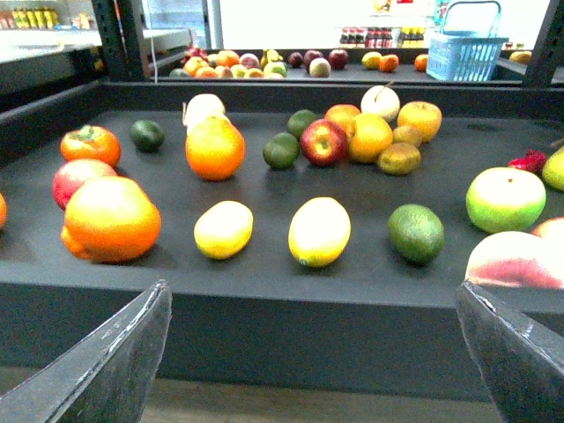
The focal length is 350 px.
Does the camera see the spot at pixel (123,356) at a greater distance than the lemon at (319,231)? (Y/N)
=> N.
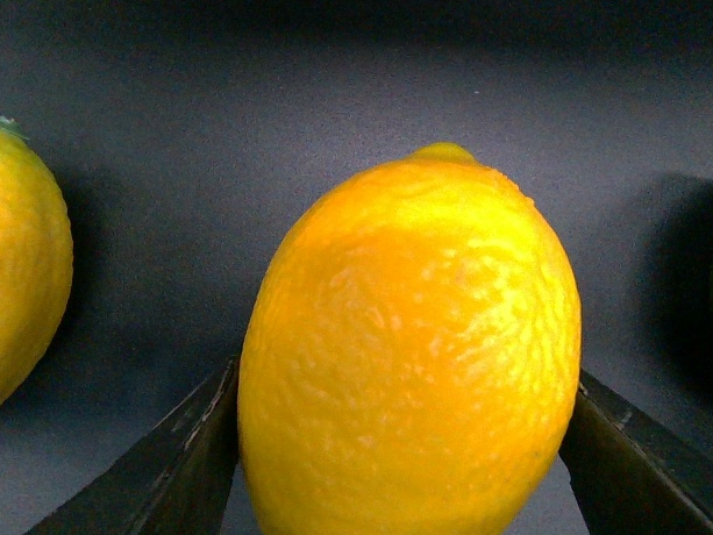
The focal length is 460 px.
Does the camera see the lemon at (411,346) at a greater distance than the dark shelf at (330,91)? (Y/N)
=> N.
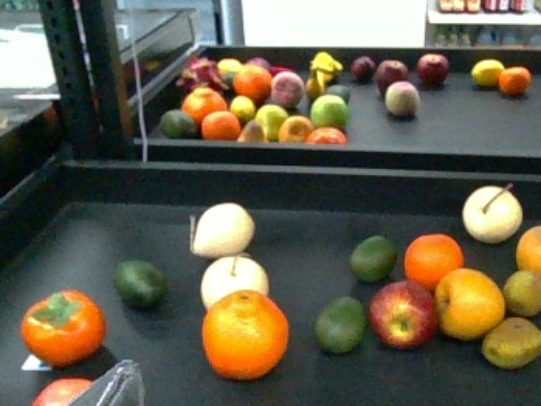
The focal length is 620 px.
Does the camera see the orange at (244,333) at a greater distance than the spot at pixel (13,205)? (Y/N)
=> N.
